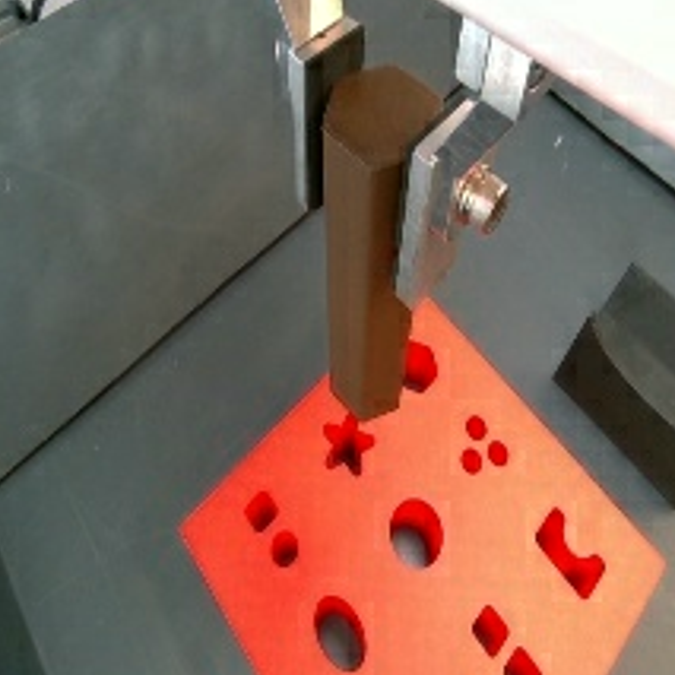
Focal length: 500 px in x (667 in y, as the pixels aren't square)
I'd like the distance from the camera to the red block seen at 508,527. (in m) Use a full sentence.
Along the camera's viewing axis, the red block seen at 508,527 is 0.333m out.

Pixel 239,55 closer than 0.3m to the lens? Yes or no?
no

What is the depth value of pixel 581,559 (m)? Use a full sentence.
Pixel 581,559 appears at a camera distance of 0.327m.

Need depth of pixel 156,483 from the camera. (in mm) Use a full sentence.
Pixel 156,483 appears at a camera distance of 395mm.

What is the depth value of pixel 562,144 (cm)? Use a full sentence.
The estimated depth of pixel 562,144 from the camera is 54.7cm.

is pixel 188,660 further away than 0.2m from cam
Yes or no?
yes

